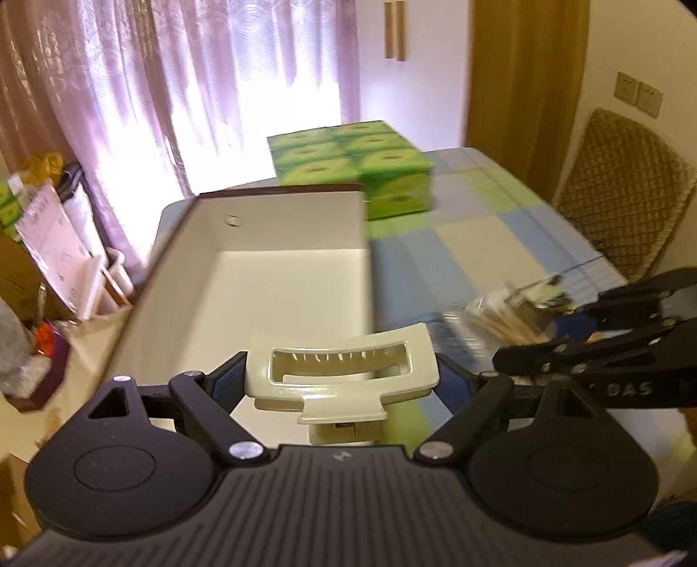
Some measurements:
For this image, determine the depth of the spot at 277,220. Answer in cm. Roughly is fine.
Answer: Roughly 47 cm.
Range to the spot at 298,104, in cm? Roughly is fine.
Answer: Roughly 118 cm.
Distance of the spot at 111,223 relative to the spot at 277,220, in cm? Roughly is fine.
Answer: Roughly 134 cm.
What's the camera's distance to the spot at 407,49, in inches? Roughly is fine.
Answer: Roughly 31 in.
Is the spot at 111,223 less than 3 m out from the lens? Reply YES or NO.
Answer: YES.
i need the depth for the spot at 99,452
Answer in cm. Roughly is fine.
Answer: Roughly 5 cm.
